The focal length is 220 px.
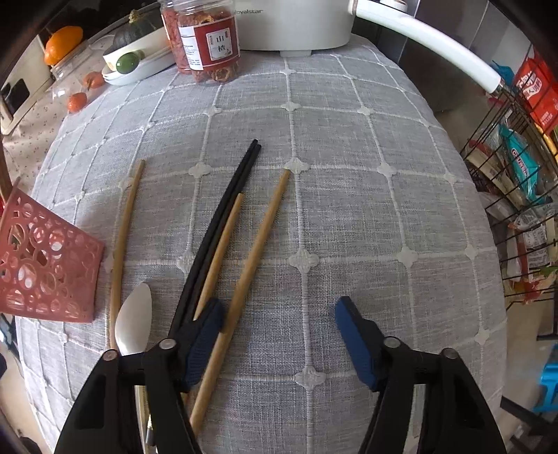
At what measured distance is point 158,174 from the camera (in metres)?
0.145

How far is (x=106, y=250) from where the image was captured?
0.417 feet

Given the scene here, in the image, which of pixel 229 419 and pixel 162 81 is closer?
pixel 229 419

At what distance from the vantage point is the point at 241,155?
14.8cm

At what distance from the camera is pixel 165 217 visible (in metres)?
0.135

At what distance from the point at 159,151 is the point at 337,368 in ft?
0.691

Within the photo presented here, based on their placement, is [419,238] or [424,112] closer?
[419,238]

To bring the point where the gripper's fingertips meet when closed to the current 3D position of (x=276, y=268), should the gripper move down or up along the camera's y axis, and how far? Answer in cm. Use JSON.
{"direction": "up", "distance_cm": 2.3}

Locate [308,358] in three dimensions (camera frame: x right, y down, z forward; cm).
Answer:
(1.6, 6.4, 10.9)

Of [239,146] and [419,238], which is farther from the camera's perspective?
[239,146]

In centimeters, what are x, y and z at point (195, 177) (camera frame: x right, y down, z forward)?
(-6.2, -5.0, 14.3)

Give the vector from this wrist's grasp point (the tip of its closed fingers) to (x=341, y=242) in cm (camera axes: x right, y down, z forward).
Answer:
(3.6, -3.9, 0.1)

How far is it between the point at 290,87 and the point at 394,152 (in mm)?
120

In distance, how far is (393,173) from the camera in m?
0.144

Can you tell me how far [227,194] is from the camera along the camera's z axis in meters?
0.135

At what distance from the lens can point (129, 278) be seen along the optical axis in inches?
4.80

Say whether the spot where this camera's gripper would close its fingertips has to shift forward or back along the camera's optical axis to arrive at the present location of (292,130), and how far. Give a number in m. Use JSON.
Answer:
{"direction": "forward", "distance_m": 0.026}

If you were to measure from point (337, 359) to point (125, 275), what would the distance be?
0.491ft

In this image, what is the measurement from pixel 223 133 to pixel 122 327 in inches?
6.36

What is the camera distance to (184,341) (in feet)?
0.242

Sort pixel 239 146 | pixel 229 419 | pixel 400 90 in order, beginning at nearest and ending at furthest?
pixel 229 419 < pixel 239 146 < pixel 400 90

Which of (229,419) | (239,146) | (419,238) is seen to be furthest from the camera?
(239,146)

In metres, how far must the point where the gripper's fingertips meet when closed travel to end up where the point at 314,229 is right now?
0.050

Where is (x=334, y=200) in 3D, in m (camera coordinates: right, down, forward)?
(0.036, -0.030, 0.138)

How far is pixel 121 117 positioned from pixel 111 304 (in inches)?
8.56

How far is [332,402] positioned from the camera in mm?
100
